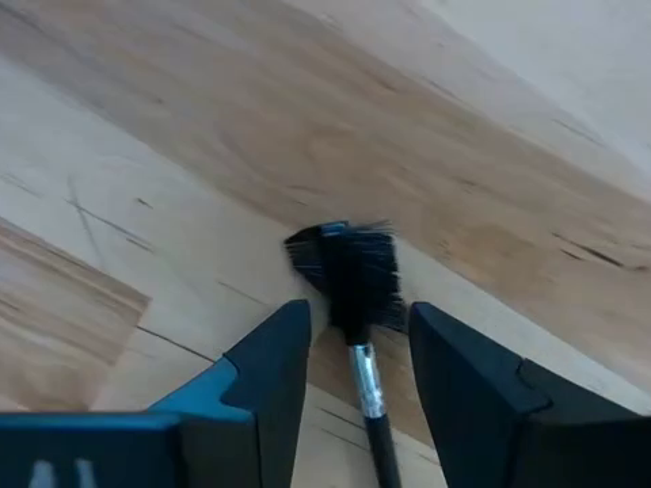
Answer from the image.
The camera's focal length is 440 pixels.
From the lens, the spot at pixel (x=262, y=270) is about 0.103 m away.
The distance between the lens and the spot at pixel (x=464, y=161) is 0.098 m.
Taking depth into account, the spot at pixel (x=464, y=161) and the spot at pixel (x=44, y=355) are 0.111 m apart.
The distance from the camera to the spot at pixel (x=44, y=355) comes out to 0.108 m.
The spot at pixel (x=398, y=126) appears at a camera distance of 0.095 m.
The depth of the spot at pixel (x=159, y=31) is 0.088 m.
The depth at the spot at pixel (x=492, y=100) is 0.094 m.
